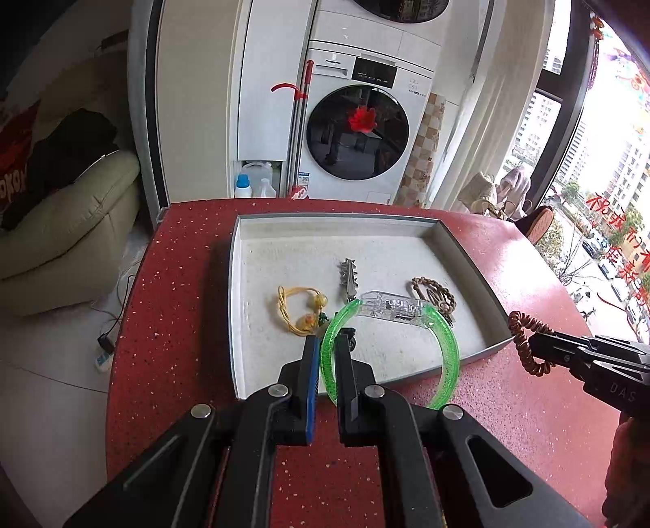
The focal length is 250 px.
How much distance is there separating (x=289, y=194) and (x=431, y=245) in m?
0.803

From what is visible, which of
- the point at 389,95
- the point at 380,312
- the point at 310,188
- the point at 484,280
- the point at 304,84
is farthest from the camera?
the point at 310,188

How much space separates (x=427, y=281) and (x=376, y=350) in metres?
0.117

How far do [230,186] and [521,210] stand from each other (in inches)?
46.90

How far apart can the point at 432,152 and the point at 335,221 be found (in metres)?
1.210

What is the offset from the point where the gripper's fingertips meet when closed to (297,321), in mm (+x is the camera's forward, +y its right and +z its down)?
(100, -28, 6)

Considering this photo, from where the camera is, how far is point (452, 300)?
0.266 meters

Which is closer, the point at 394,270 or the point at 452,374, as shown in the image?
the point at 452,374

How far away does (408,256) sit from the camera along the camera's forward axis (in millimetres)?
326

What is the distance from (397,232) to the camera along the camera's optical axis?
347mm

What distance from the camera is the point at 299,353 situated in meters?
0.210

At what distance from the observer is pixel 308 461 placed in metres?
0.151

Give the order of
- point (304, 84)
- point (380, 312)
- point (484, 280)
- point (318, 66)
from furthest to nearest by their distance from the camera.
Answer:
point (318, 66) → point (304, 84) → point (484, 280) → point (380, 312)

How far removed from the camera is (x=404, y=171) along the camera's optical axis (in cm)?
122.5

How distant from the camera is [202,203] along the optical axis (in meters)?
0.342

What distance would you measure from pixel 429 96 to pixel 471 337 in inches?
49.04

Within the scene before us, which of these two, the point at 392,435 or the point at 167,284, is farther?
the point at 167,284

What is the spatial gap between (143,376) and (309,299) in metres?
0.181

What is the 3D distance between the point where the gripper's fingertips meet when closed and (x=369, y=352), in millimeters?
103

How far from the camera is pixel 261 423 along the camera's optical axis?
0.062 meters

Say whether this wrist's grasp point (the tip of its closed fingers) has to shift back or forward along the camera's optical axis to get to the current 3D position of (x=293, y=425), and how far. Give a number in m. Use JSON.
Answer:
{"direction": "back", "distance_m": 0.064}

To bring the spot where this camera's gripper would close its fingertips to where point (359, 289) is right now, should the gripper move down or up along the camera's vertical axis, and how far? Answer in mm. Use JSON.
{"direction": "up", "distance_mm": 22}

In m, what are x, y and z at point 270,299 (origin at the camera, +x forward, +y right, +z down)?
(0.244, -0.057, 0.021)

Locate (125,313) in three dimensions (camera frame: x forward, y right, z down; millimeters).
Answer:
(201, -216, 38)

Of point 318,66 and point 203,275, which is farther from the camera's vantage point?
point 318,66

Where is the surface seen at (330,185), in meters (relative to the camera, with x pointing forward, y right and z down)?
(1.206, 0.012, -0.466)

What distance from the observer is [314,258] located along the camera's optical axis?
0.292 metres
